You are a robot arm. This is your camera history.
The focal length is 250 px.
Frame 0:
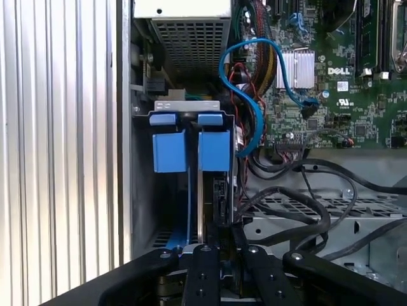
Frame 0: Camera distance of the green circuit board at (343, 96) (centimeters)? Around 30 cm
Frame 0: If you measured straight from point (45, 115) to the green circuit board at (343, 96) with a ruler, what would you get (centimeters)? Around 37 cm
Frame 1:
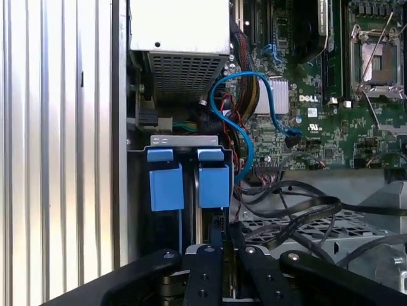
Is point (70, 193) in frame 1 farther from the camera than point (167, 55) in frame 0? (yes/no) Yes
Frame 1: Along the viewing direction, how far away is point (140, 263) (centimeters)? Around 10 cm
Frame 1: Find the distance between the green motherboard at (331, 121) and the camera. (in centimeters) Around 33 cm
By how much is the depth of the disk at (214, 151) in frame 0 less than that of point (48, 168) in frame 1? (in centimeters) 12 cm
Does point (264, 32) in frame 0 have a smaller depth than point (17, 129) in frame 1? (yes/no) Yes
